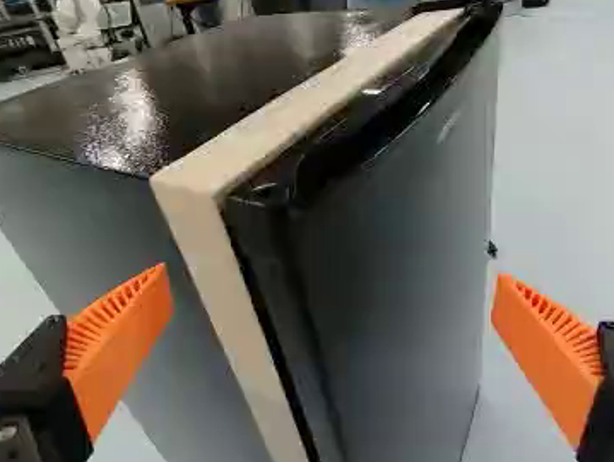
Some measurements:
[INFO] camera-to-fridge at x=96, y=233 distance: 31.8 cm
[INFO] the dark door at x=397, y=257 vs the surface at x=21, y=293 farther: The surface at x=21, y=293
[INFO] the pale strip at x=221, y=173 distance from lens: 21.2 cm
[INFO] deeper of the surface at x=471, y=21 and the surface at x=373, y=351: The surface at x=471, y=21
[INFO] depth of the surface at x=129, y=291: 16.3 cm
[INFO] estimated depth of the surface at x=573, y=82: 218.0 cm
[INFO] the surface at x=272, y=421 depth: 34.3 cm
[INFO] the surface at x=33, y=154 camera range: 30.1 cm
